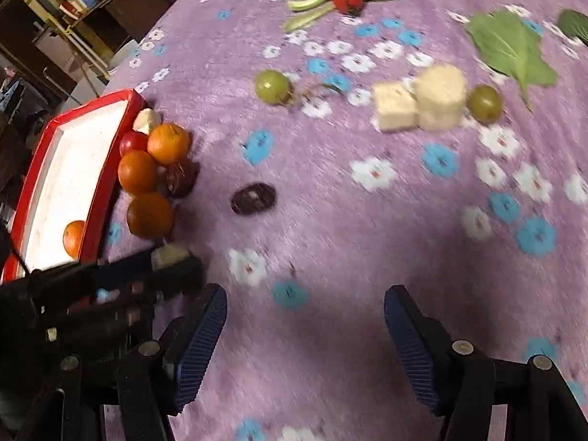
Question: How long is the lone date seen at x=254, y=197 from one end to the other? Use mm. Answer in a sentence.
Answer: I make the lone date seen at x=254, y=197 about 31 mm.

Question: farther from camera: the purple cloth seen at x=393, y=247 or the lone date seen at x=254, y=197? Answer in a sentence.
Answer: I think the lone date.

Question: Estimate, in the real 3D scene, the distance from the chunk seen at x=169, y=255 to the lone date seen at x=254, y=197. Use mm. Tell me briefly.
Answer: 67 mm

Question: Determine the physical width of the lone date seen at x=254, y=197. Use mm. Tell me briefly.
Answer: 19 mm

